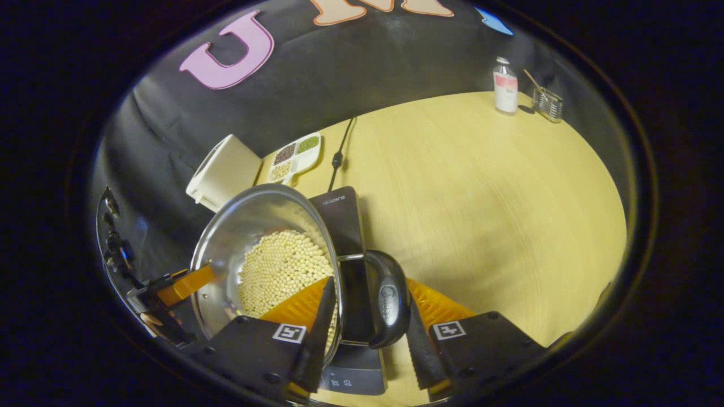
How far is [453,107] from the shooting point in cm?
35.8

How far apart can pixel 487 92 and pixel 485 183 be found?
0.432 m

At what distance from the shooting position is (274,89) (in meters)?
0.319

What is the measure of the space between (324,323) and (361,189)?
261 mm

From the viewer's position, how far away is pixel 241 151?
0.414 metres

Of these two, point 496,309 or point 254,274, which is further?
point 254,274

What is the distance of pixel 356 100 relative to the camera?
1.336 ft

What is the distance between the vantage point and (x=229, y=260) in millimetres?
248

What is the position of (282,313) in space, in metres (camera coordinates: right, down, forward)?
(-0.048, 0.073, 0.085)

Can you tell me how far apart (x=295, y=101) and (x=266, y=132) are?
133 millimetres

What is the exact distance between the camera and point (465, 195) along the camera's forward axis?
24.3 cm

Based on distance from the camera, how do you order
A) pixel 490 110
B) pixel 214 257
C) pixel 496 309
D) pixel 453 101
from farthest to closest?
pixel 453 101 → pixel 490 110 → pixel 214 257 → pixel 496 309

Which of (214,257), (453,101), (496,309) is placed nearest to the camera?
(496,309)

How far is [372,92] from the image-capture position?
39.1 centimetres

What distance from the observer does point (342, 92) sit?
0.381 m

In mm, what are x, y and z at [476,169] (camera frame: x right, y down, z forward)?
(193, -74, 256)

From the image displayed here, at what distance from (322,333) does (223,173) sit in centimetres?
44.7

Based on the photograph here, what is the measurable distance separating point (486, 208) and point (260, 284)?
1.178 ft

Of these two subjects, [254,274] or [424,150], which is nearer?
[254,274]

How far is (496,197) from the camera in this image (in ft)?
0.725

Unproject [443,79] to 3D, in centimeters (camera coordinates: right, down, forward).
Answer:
(23.0, -41.1, 34.6)

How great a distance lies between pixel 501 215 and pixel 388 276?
209 millimetres
